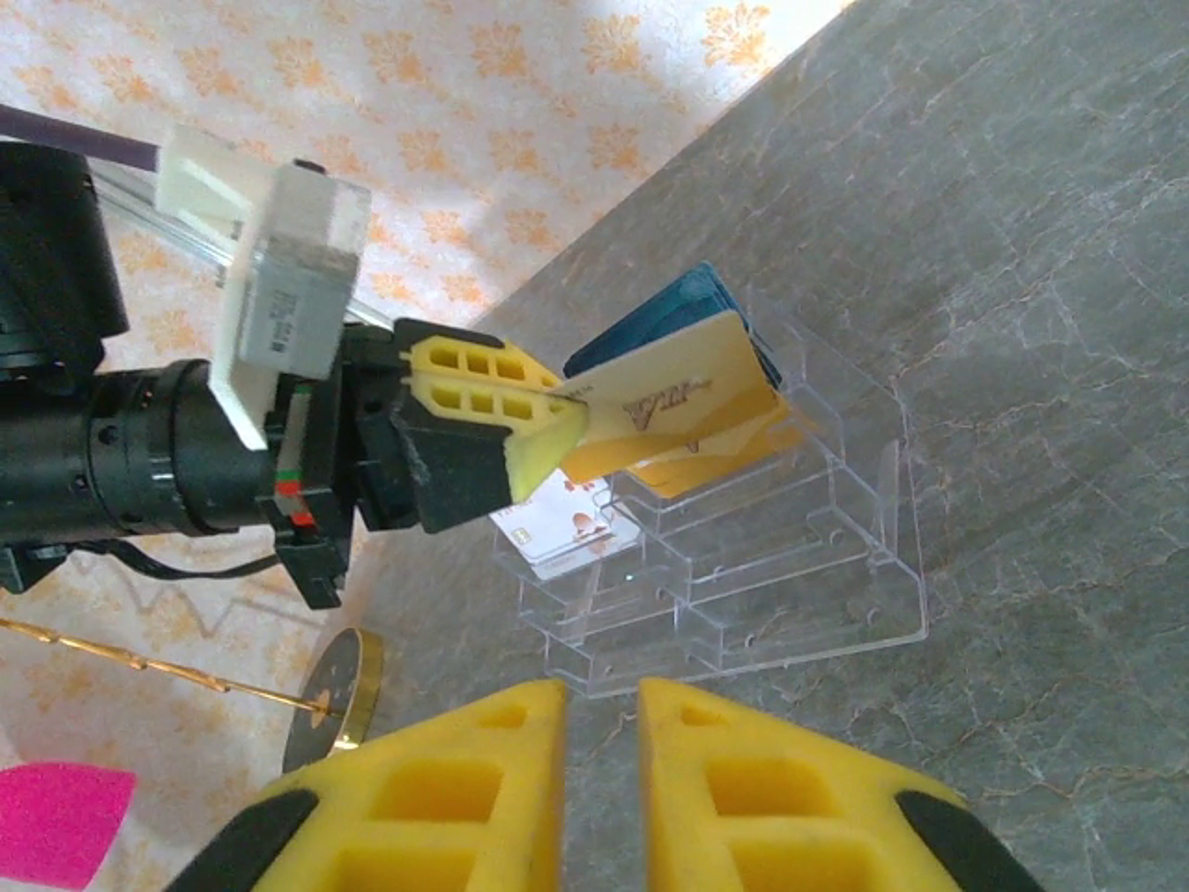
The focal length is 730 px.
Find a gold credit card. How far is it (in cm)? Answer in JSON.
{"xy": [684, 394], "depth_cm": 26.6}
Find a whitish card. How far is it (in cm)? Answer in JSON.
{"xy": [567, 530], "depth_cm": 36.2}
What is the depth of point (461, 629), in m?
0.55
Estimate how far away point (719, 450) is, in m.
0.29
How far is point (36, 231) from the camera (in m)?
0.20
